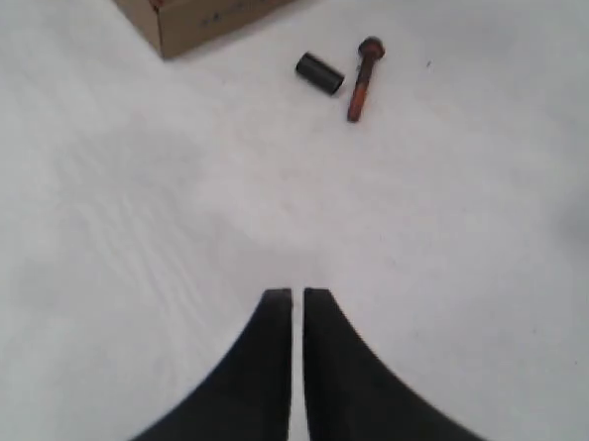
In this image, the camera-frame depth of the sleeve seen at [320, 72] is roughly 41 centimetres.
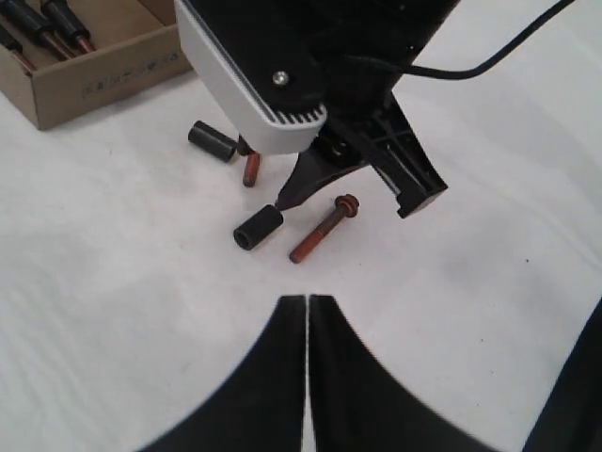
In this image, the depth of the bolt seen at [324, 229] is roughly 34 centimetres.
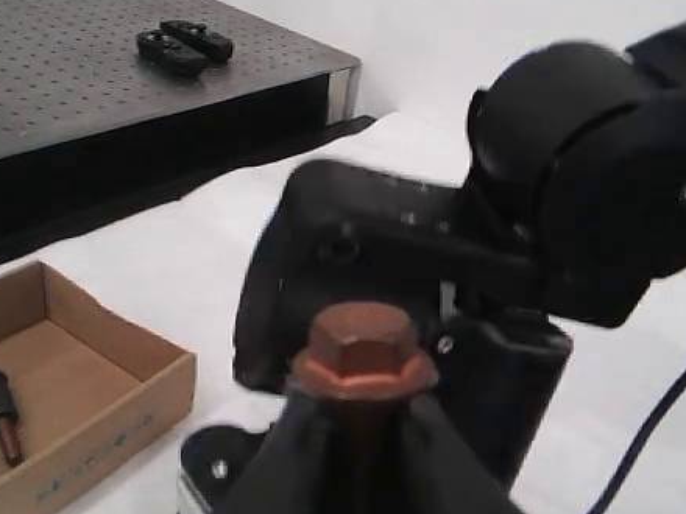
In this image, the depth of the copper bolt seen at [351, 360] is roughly 10 centimetres.
